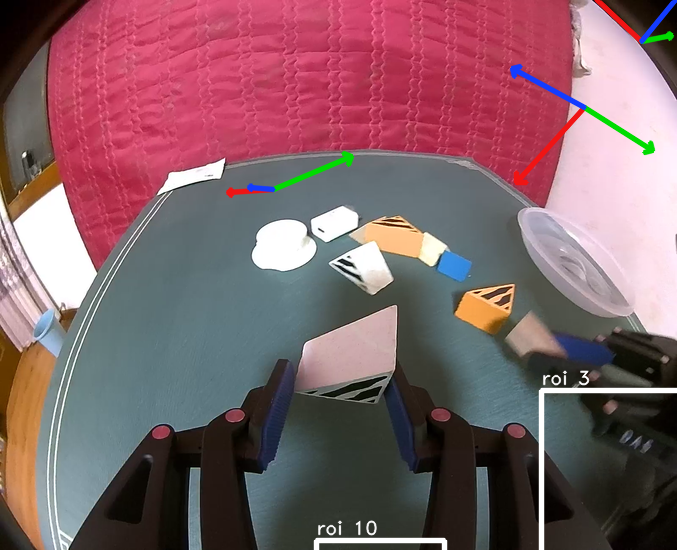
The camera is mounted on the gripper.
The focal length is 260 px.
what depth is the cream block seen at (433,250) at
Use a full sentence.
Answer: From the lens, the cream block seen at (433,250) is about 251 mm away.
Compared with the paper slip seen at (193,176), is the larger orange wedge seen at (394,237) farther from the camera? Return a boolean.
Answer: False
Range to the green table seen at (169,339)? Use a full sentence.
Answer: In this image, the depth of the green table seen at (169,339) is roughly 186 mm.
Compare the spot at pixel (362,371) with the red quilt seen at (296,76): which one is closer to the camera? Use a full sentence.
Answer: Of the spot at pixel (362,371) and the red quilt seen at (296,76), the shallower in depth is the spot at pixel (362,371).
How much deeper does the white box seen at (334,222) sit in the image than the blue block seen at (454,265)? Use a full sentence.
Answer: From the viewpoint, the white box seen at (334,222) is farther than the blue block seen at (454,265) by approximately 36 mm.
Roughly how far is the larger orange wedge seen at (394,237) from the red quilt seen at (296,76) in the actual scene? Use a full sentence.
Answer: The real-world distance between the larger orange wedge seen at (394,237) and the red quilt seen at (296,76) is approximately 489 mm.
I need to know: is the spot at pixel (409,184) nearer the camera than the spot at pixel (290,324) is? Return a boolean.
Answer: False
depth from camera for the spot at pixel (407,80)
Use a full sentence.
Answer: The spot at pixel (407,80) is at a depth of 455 mm.
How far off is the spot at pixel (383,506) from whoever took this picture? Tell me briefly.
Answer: The depth of the spot at pixel (383,506) is 111 mm.
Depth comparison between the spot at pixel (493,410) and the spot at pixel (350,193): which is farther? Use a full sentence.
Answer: Of the two, the spot at pixel (493,410) and the spot at pixel (350,193), the farther is the spot at pixel (350,193).
